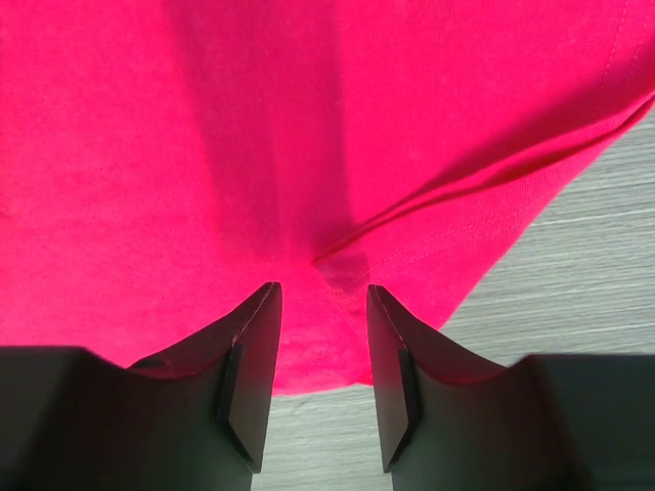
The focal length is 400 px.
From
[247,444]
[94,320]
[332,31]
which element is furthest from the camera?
[94,320]

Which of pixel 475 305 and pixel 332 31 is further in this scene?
pixel 475 305

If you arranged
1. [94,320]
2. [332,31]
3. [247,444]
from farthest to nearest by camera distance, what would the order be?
1. [94,320]
2. [332,31]
3. [247,444]

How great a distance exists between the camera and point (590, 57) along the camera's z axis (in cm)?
12.9

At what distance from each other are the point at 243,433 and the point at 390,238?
3.84 inches

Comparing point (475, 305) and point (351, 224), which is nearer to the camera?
point (351, 224)

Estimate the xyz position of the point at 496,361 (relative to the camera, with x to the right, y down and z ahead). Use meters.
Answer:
(0.088, 0.061, 0.209)

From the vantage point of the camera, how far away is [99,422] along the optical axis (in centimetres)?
3.9

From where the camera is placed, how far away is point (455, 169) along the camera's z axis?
148 millimetres

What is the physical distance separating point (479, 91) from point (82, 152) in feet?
0.44

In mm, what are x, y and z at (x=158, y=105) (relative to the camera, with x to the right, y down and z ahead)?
(-55, -45, 128)

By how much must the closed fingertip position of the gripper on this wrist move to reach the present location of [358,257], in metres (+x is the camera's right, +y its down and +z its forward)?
(0.015, -0.013, 0.017)

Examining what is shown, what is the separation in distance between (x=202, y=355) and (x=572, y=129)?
141mm

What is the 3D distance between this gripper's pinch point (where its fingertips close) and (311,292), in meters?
0.03

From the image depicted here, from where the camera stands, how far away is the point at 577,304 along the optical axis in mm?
190

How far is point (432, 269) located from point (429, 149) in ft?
0.18

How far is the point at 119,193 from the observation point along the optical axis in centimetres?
14.4

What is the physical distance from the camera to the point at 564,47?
126 mm

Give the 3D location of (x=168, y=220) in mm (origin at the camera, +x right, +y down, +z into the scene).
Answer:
(-61, -9, 151)

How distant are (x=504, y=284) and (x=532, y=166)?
0.191 feet

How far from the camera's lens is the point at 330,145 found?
0.14m

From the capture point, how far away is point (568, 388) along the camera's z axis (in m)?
0.03

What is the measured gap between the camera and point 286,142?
0.14 m

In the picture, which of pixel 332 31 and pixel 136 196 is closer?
pixel 332 31

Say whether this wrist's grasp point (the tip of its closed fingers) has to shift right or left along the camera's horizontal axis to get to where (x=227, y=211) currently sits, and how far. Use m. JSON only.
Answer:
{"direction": "left", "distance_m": 0.035}

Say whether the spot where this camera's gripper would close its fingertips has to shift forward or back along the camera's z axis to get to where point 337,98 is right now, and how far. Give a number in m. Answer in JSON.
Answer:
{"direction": "back", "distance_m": 0.019}

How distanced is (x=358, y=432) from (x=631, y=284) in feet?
0.53
